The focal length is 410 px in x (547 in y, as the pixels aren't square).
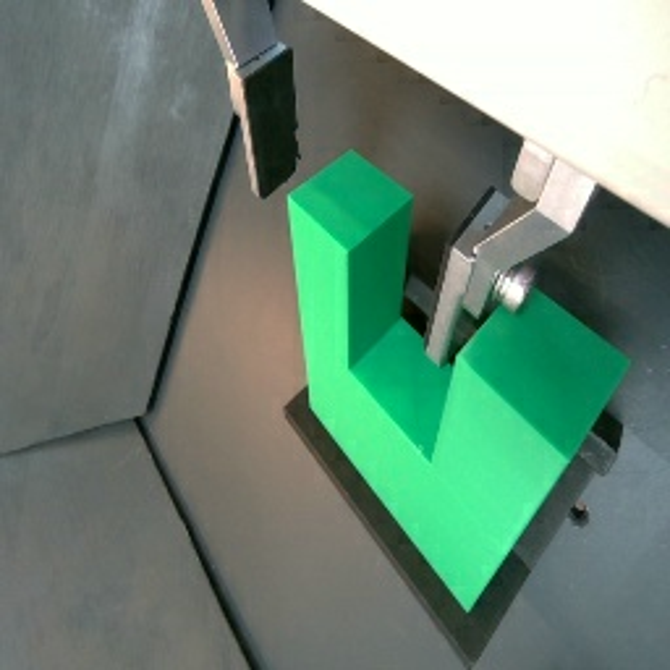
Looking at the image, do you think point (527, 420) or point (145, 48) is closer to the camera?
point (527, 420)

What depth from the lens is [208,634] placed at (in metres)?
0.287

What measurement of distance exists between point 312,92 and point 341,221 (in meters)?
0.151

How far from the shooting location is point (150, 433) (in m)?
0.368

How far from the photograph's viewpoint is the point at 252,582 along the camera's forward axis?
284 mm

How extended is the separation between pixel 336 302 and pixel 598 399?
0.261 feet

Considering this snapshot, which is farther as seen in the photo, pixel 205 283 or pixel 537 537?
pixel 205 283

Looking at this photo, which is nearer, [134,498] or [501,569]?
[501,569]

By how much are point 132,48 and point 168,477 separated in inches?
9.82

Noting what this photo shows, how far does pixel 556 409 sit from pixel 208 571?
0.960 ft

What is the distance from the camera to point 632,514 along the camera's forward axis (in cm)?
15.6

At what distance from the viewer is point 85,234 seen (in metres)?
0.311

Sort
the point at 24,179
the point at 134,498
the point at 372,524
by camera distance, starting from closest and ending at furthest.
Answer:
1. the point at 372,524
2. the point at 24,179
3. the point at 134,498

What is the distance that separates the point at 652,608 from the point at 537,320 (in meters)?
0.113

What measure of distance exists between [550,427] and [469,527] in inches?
2.04

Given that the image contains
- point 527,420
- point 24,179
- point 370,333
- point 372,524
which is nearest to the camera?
point 527,420

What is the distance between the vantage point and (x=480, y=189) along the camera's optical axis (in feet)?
0.628

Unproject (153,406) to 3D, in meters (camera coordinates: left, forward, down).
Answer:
(0.157, 0.366, 0.049)

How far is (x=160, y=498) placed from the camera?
338mm

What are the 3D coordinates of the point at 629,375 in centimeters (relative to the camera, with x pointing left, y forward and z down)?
(-11.7, 15.6, 1.2)

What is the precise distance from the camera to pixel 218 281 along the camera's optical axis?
30.9 centimetres

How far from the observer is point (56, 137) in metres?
0.291

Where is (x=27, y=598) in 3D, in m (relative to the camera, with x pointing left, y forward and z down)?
(0.229, 0.308, 0.151)
